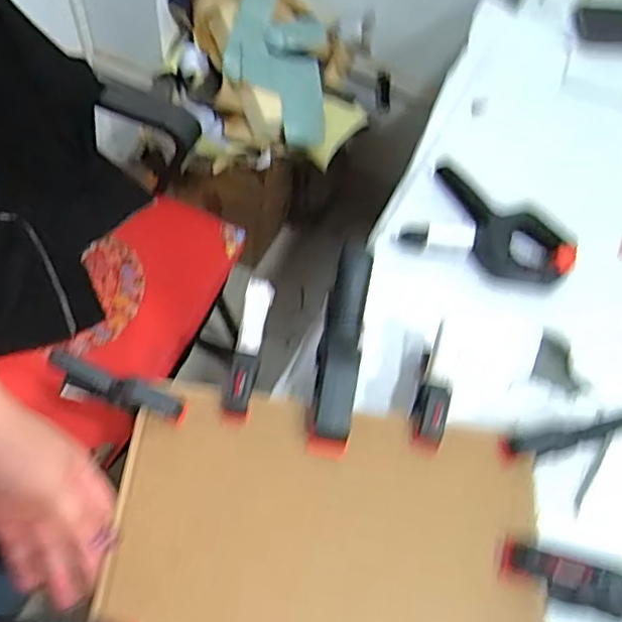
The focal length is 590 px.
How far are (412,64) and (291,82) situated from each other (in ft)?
1.720

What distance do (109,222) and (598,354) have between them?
726 mm

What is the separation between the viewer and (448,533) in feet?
1.506

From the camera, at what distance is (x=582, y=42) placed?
2.451ft

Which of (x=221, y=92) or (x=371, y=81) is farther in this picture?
(x=371, y=81)

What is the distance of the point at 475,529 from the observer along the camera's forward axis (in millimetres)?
456

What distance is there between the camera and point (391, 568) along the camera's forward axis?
45.7 cm

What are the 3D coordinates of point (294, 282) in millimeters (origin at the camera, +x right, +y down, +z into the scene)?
(-39, -65, 1388)

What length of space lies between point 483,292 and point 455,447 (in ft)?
0.580

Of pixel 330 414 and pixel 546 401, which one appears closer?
pixel 330 414

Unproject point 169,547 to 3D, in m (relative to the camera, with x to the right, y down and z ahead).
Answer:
(-0.109, 0.183, 0.441)

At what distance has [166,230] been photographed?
3.149 feet

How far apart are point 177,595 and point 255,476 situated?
10.6 centimetres

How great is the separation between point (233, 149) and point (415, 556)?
2.781 feet

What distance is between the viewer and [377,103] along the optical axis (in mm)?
1194

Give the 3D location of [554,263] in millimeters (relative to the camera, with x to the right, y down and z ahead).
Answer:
(232, -44, 589)

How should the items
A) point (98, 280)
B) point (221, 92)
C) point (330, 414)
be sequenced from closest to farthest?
point (330, 414) → point (98, 280) → point (221, 92)

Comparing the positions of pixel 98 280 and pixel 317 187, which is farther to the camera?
pixel 317 187

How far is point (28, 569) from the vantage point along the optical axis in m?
0.398

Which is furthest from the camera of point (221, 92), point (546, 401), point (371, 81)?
point (371, 81)

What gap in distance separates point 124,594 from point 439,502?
0.249 m

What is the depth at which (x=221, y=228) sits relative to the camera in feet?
3.176

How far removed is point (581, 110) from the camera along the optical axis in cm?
72.5
